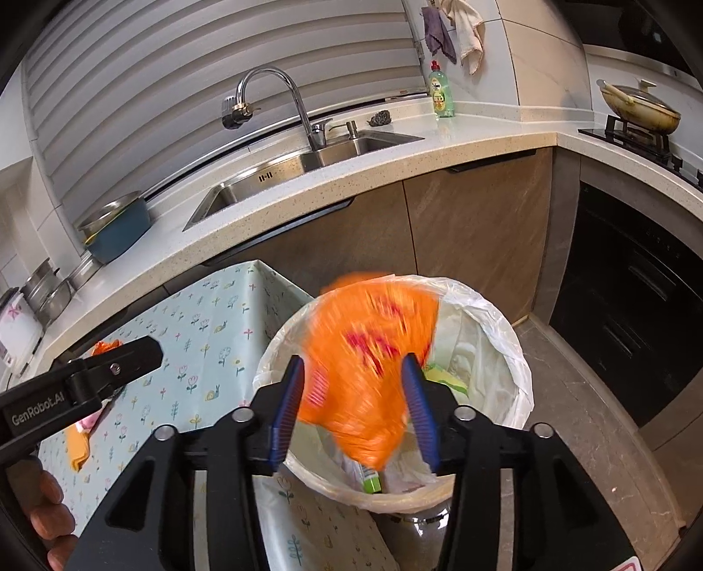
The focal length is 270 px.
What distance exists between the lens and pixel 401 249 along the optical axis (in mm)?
575

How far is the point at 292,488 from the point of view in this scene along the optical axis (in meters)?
0.166

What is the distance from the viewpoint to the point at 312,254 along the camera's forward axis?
20.30 inches

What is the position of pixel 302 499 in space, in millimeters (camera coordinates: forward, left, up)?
(166, 40, -170)

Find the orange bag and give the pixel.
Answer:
[364,374]

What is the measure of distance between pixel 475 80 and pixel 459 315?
88.3 centimetres

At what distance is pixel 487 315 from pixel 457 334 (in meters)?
0.060

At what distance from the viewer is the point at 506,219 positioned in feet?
2.042

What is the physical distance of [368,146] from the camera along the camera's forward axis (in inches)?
31.49

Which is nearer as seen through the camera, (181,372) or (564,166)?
(181,372)

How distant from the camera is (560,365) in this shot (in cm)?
78.0

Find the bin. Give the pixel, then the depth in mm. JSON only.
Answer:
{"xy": [505, 351], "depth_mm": 216}

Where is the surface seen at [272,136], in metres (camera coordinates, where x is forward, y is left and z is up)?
(0.858, 0.284, 0.539)

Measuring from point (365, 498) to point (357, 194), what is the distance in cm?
43.9

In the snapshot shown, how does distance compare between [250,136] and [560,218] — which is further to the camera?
[250,136]

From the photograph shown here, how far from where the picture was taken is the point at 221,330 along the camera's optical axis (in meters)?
0.305

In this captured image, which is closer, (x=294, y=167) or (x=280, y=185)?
(x=280, y=185)

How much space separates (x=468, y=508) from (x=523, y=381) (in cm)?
18.4

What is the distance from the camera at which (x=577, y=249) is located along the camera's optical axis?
61.8 cm
